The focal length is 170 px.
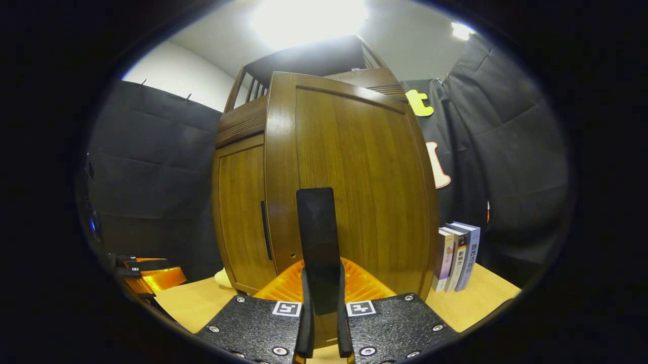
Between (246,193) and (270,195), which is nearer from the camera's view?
(270,195)

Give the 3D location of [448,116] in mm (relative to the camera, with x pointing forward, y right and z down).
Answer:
(696, 770, -495)

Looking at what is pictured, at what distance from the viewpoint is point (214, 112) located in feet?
3.80

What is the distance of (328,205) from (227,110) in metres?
0.61

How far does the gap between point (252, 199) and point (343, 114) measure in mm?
297

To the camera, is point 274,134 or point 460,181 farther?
point 460,181

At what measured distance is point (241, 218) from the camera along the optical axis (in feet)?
1.20

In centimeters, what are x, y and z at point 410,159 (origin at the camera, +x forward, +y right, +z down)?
(24.3, 14.4, -5.1)

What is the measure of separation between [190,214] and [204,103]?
3.998 ft

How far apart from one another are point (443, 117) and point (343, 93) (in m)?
0.94

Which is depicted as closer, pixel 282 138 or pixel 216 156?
pixel 282 138

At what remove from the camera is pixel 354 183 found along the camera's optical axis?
0.20 meters

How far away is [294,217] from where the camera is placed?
6.65 inches

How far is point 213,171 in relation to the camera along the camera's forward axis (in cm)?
40.8

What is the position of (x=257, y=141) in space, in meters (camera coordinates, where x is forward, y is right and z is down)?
(0.377, -0.173, -0.129)

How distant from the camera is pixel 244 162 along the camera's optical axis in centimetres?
38.2

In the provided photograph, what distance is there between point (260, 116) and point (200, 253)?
1142 millimetres

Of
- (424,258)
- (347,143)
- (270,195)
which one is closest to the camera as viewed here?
(270,195)

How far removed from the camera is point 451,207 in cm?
67.3

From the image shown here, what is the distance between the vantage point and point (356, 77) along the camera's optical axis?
32.1cm

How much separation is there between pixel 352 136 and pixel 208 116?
159.1cm

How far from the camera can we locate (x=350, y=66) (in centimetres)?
62.0

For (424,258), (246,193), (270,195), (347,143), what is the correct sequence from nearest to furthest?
1. (270,195)
2. (347,143)
3. (424,258)
4. (246,193)
